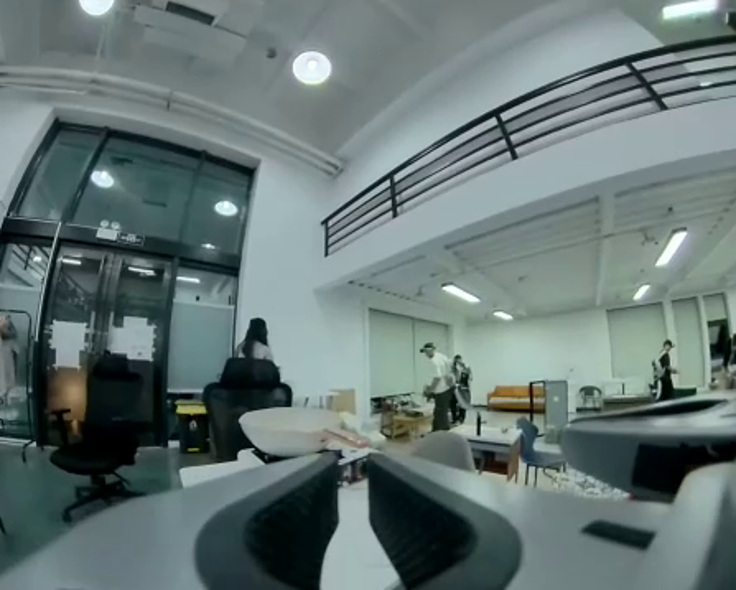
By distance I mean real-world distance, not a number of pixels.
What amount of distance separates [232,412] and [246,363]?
28.7 centimetres

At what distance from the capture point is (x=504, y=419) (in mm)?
4578

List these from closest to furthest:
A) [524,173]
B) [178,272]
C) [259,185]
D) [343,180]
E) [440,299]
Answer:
[524,173]
[178,272]
[259,185]
[343,180]
[440,299]

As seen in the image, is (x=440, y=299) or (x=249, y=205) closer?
(x=249, y=205)

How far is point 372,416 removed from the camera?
13.550 feet

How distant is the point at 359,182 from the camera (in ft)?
12.848

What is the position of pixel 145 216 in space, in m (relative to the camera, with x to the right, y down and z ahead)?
(-2.975, -1.175, 2.645)

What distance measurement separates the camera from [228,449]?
3.159ft

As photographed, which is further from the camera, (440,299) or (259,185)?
(440,299)

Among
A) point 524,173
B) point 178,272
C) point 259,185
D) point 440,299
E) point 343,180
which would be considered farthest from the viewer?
point 440,299

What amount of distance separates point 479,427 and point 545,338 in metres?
5.039

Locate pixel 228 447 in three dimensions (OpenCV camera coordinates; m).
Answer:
(-0.686, 0.732, 0.965)

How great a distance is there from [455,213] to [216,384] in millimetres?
2376

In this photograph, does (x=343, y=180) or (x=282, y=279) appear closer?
(x=282, y=279)

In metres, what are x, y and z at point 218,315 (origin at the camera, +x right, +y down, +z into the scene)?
(-2.057, 0.241, 3.077)

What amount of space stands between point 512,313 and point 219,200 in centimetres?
644.2

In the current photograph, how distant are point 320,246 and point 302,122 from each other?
2159 mm

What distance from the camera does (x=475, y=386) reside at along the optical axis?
6.332m

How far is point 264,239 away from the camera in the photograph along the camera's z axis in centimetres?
349.3

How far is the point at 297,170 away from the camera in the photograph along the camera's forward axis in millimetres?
4193

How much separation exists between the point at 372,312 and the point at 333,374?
5.096ft

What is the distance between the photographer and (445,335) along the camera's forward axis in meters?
6.459

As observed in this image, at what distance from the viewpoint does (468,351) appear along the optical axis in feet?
22.063
